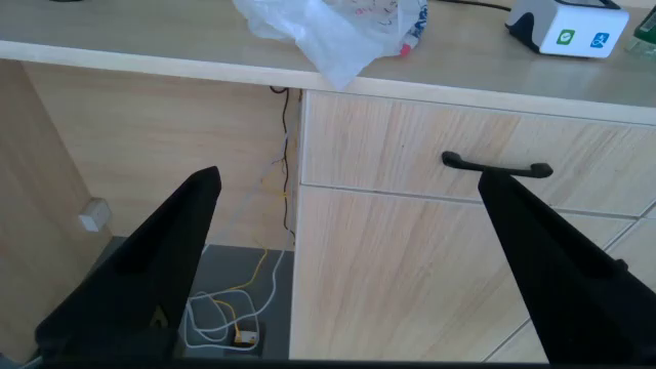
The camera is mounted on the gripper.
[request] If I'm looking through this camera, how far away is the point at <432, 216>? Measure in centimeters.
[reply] 36.6
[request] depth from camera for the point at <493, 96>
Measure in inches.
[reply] 10.2
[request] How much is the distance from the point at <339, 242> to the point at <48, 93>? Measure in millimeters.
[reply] 986
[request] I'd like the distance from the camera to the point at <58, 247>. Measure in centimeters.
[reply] 103.6
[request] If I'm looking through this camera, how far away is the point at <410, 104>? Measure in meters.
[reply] 0.264
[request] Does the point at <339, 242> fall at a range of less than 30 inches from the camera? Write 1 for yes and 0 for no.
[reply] 1
